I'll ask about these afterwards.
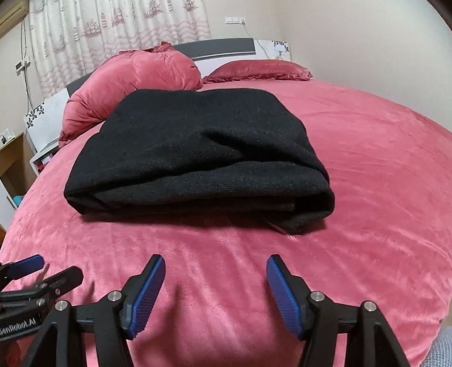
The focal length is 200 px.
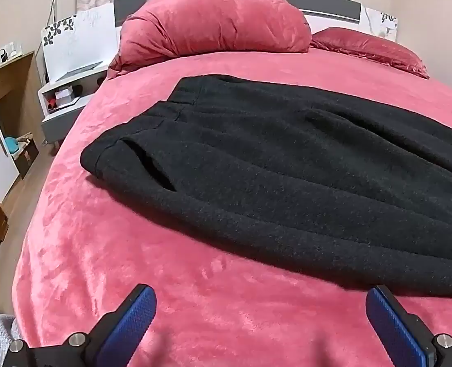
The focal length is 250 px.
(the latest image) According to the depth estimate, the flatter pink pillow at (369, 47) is 102.1 cm from the camera.
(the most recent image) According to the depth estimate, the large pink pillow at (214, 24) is 82.9 cm from the camera.
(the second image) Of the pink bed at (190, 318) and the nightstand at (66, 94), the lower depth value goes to the pink bed.
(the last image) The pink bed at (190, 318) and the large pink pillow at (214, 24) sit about 98.0 cm from each other.
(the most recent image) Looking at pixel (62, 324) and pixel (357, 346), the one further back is pixel (62, 324).
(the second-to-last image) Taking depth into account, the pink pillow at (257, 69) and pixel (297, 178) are 121.7 cm apart.
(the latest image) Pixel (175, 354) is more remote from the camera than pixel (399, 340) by 7.9 cm.
